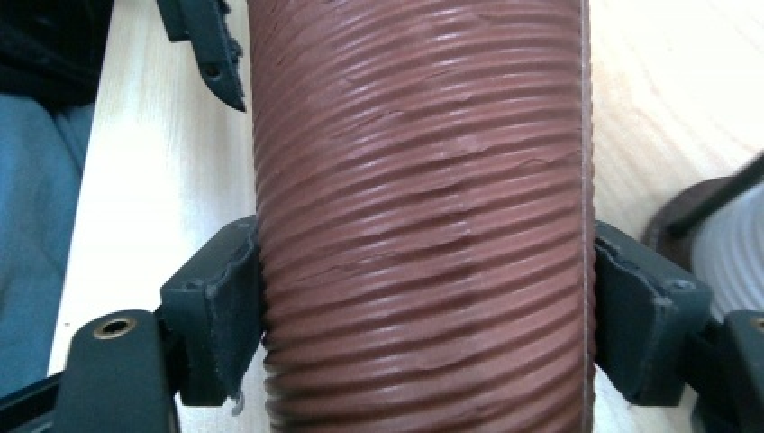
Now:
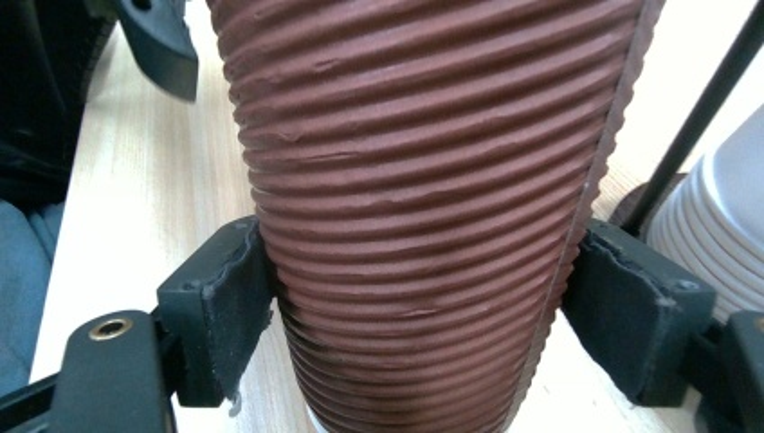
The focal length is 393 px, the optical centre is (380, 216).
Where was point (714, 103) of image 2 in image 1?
out of view
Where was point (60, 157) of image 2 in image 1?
[86, 57]
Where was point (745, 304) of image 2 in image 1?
out of view
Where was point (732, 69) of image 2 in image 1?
out of view
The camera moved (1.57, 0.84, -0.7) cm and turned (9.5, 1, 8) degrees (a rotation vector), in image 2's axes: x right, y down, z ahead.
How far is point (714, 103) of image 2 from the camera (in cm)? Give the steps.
Match in image 1: out of view, so can't triangulate
Estimated depth ≈ 11.7 cm
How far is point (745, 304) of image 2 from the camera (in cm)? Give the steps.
Match in image 1: out of view, so can't triangulate
Estimated depth ≈ 12.7 cm
